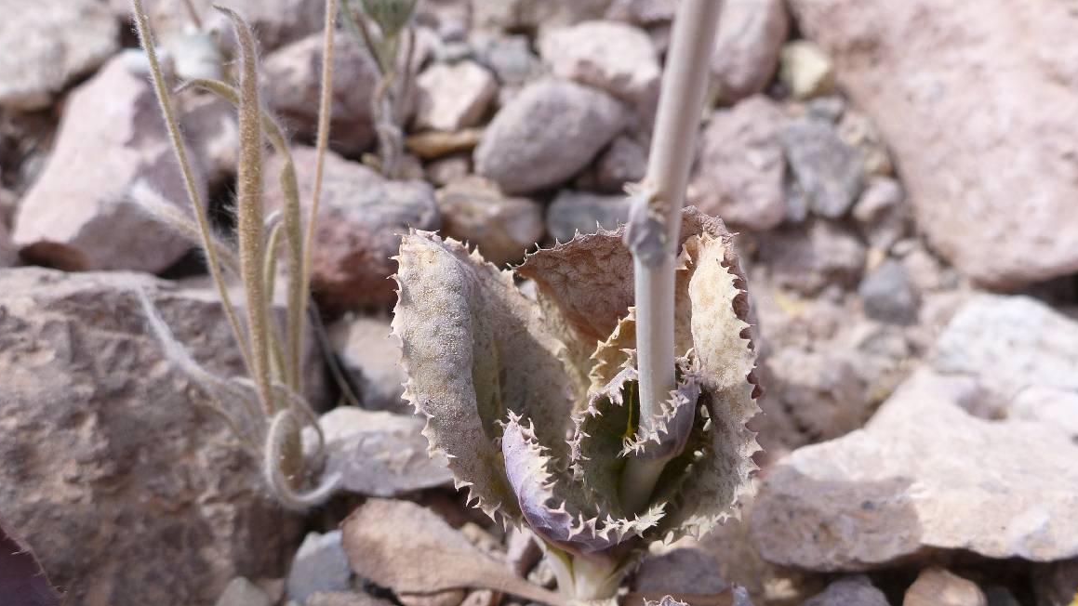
> The dried brown leaf near (425,554) length?
A. 60 millimetres
B. 36 millimetres
B. 36 millimetres
> Which is closer: the flat rock near (936,490), the small green plant near (383,22)?
A. the flat rock
B. the small green plant
A. the flat rock
> what's the real distance the dried brown leaf near (425,554) to the spiny-toothed leaf near (474,362)
A. 35 millimetres
B. 71 millimetres
A. 35 millimetres
> What's the depth to the dried brown leaf near (425,554)?
A. 61 millimetres
B. 101 millimetres
C. 165 millimetres
C. 165 millimetres
> need width of the spiny-toothed leaf near (474,362)
A. 9 millimetres
B. 20 millimetres
C. 4 millimetres
D. 2 millimetres
B. 20 millimetres
> Planning a pinch grasp on the dried brown leaf near (425,554): how wide is it? (Unit: mm)
12 millimetres
